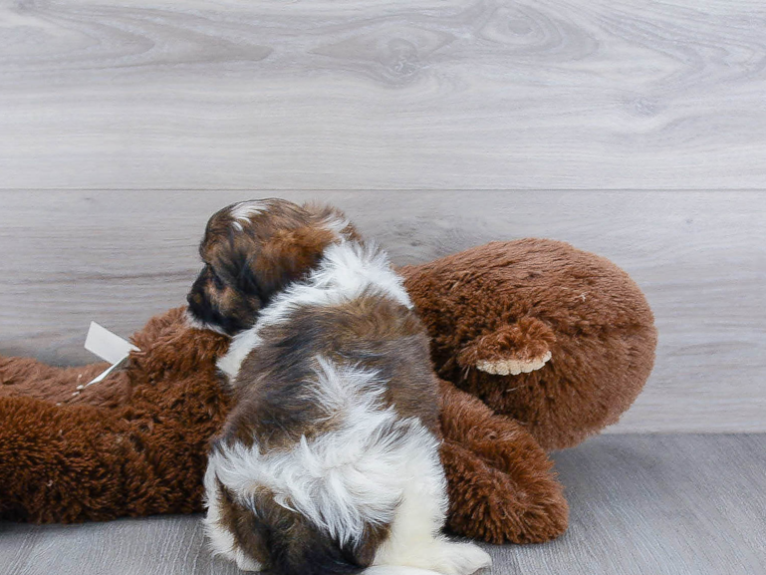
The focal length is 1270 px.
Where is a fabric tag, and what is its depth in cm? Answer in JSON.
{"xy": [107, 350], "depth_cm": 91.5}
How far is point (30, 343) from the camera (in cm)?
96.8
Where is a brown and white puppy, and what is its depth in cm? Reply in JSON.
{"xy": [323, 409], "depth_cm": 75.0}
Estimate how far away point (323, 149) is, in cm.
92.7
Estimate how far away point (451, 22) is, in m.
0.910
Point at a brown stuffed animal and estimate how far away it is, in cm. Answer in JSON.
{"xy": [172, 401], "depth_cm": 84.7}
